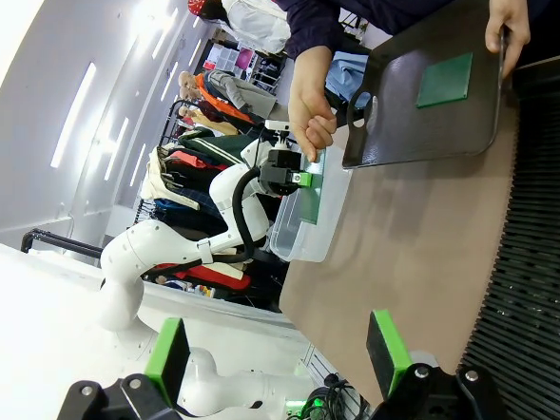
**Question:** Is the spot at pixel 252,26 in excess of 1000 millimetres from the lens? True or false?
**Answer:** True

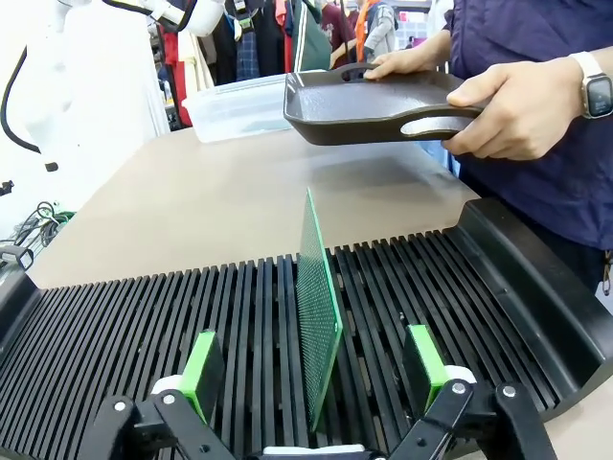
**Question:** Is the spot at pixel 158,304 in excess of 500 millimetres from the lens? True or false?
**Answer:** False

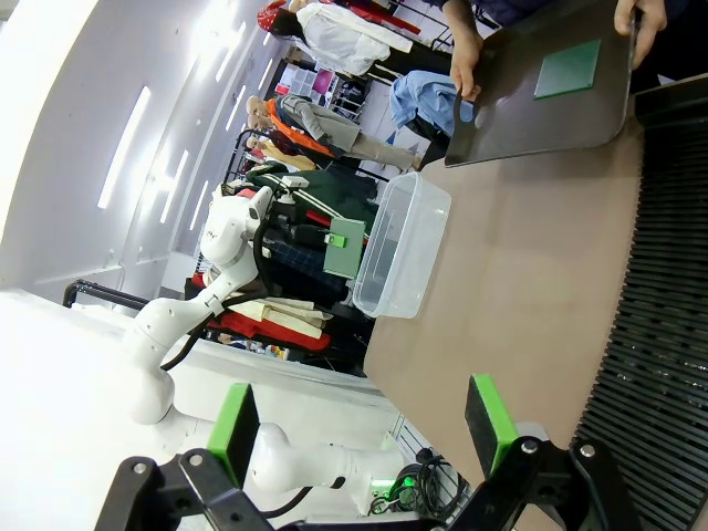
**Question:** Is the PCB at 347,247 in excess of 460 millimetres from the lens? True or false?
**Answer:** True

